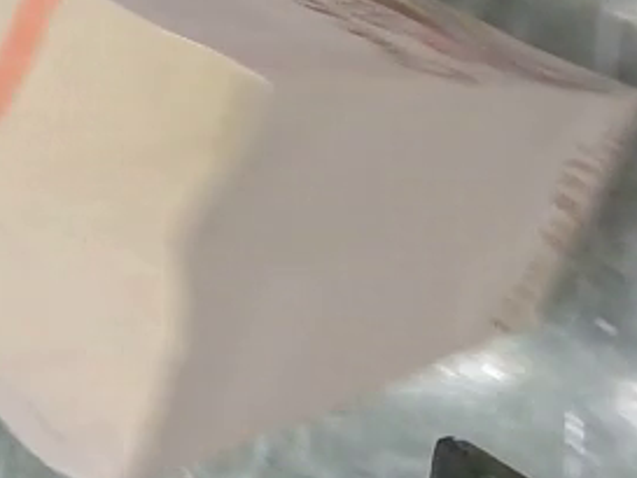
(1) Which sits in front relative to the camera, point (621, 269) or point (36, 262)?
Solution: point (36, 262)
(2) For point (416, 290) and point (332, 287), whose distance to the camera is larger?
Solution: point (416, 290)
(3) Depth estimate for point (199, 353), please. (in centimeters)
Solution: 21.0cm
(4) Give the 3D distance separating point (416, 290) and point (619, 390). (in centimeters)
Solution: 17.1cm
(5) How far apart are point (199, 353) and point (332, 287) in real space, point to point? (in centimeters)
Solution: 5.1cm
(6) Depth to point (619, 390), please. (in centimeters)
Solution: 42.3cm
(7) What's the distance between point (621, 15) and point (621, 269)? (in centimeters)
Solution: 10.6cm
